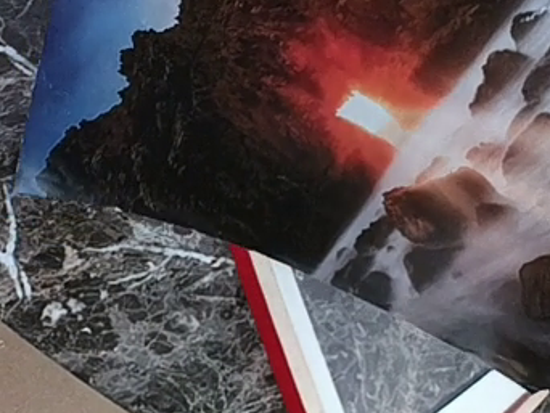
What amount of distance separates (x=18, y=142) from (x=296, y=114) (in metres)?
0.212

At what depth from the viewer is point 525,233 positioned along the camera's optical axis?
0.667ft

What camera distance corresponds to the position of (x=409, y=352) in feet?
1.524

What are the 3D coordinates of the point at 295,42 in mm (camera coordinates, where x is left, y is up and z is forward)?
(-6, 54, 177)

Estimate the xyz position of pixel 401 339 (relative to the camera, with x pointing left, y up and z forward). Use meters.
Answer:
(-0.110, -0.117, 0.464)

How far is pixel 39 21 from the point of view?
0.361 metres

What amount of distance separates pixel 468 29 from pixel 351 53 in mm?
39

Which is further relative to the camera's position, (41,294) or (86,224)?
(86,224)

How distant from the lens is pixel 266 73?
0.189m

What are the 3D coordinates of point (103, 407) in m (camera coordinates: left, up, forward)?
(0.101, -0.116, 0.297)

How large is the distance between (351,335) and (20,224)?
263 millimetres

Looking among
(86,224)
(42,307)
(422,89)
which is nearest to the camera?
(422,89)

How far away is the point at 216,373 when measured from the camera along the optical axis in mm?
350

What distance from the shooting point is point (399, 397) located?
17.24 inches

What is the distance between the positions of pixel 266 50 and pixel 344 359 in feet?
0.973

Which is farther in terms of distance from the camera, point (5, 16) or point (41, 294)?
point (5, 16)

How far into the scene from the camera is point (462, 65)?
0.166 meters

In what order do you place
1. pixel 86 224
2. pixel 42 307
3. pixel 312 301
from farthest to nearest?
1. pixel 312 301
2. pixel 86 224
3. pixel 42 307

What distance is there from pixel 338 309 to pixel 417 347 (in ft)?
0.319

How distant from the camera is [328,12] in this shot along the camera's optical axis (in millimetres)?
166

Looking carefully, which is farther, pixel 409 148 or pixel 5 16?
pixel 5 16

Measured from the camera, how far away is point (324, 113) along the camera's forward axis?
19.4 centimetres

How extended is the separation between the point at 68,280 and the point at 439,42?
25.0cm
